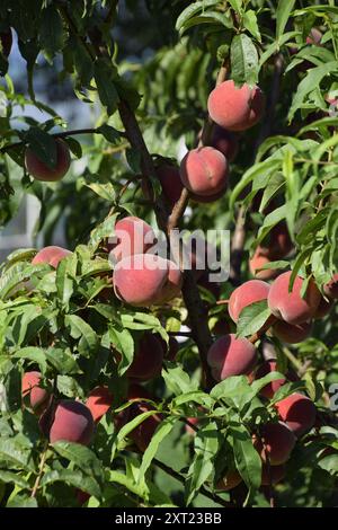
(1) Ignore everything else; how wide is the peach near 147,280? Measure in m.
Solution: 0.08 m.
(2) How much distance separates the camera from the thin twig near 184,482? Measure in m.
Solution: 1.67 m.
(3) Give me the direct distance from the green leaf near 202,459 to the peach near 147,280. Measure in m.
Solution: 0.22 m.
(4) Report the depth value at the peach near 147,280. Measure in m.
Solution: 1.61 m.
